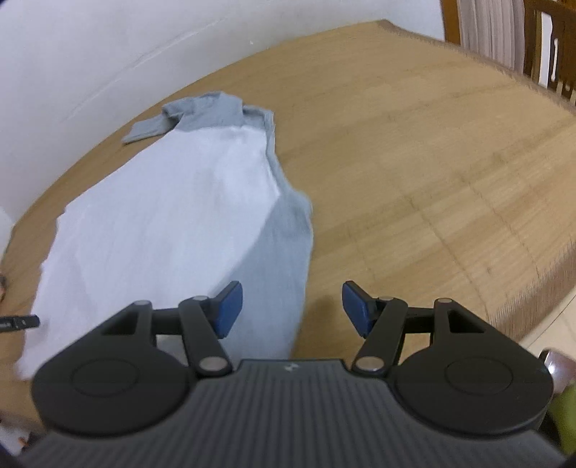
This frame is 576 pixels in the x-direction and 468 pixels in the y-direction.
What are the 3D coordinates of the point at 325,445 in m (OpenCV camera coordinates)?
(0.006, 0.038, 0.039)

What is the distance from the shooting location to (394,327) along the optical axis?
7.8cm

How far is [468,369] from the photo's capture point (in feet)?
0.16

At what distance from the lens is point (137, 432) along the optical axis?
3.7cm

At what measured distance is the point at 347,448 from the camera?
3.8 centimetres

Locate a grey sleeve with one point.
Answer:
(284, 248)

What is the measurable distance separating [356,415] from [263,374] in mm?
24

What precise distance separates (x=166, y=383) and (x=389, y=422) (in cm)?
4.8

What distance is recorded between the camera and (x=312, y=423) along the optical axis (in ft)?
0.14

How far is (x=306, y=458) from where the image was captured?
3.7 cm

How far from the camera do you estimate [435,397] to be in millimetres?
44

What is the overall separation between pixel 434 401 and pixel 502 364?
0.088 ft

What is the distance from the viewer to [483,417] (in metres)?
0.04

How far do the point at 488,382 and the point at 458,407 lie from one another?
0.045 feet

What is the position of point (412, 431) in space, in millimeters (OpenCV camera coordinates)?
(23, 36, 38)

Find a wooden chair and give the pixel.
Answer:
[535, 40]
